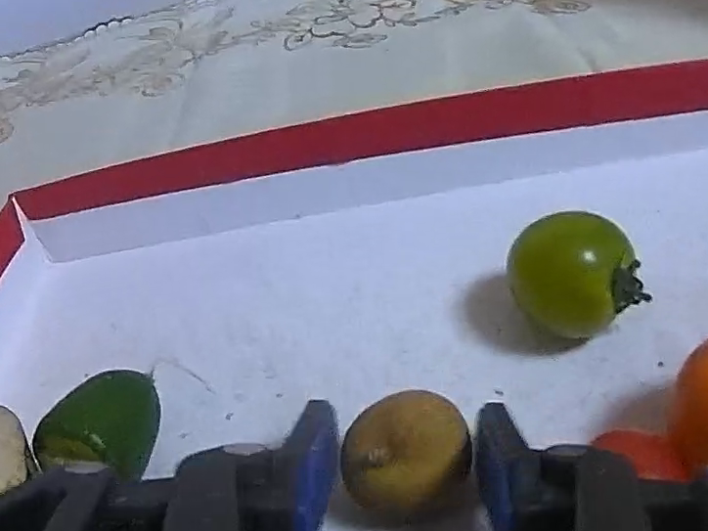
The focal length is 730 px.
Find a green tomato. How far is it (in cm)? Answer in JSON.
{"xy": [568, 264], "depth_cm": 18.1}
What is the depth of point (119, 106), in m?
0.394
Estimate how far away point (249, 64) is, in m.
0.405
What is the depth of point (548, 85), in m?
0.246
